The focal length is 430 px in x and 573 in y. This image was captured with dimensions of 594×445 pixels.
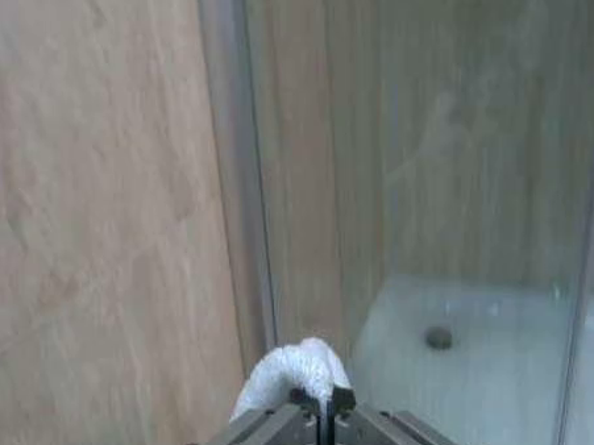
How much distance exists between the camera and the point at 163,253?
16.10 inches

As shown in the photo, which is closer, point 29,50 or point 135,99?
point 29,50

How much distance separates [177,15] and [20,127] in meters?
0.177

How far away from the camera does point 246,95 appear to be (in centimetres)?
46.0

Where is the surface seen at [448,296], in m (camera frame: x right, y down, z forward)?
(0.159, 0.059, 0.446)

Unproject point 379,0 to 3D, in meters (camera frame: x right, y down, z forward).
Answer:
(0.077, -0.153, 0.404)

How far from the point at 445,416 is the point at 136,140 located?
1.284ft

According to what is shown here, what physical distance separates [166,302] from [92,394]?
0.316 feet

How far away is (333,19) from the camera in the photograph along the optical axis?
42.3cm

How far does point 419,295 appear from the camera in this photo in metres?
0.460

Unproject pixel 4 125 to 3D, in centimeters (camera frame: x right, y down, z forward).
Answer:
(-18.2, -4.5, 26.7)

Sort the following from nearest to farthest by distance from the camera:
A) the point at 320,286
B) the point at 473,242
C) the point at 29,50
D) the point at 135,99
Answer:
the point at 29,50, the point at 135,99, the point at 473,242, the point at 320,286

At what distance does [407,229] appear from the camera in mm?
448

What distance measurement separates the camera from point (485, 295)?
0.428 meters

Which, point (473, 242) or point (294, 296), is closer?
point (473, 242)

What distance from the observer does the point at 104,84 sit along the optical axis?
0.336 metres

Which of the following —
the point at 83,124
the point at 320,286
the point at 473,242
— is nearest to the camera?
the point at 83,124

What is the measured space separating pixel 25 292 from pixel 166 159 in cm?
15.6

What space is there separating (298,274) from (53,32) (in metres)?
0.304

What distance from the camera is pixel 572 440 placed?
1.387 feet

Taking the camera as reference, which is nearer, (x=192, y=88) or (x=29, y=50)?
(x=29, y=50)

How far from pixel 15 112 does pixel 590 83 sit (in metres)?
0.438

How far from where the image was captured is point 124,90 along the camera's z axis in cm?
35.4
